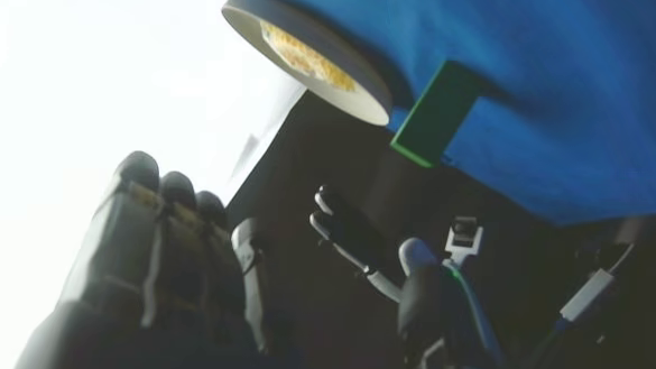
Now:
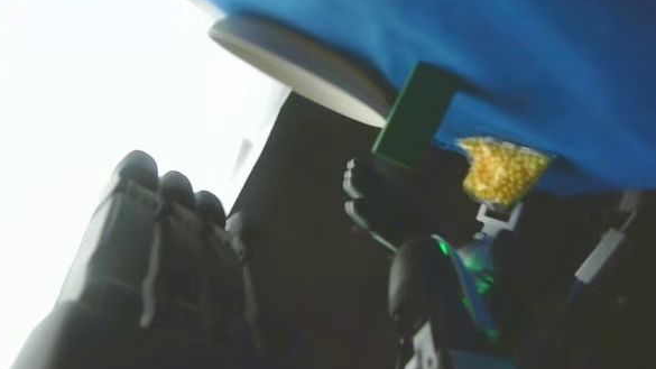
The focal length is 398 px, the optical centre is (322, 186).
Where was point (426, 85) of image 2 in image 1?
[452, 83]
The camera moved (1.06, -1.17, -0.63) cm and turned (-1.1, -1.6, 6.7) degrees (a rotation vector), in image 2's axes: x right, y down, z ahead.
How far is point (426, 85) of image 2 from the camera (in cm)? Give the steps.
Same point in image 1: (452, 83)
Lens distortion: small
With the camera's turn undone = (452, 83) rotated by (1.1, 1.6, -6.7) degrees = (452, 58)
Shift in y = 58 - 85 = -27 px
Pixels from centre = 58 - 186 = -128 px
Depth = (focal length * move down - pixels from centre * move ahead) / shift = (398 * (-1.17) - (-128) * (-0.63)) / (-27) = (-465.66 - 80.64) / (-27) = -546.3 / (-27) = 20.2 cm
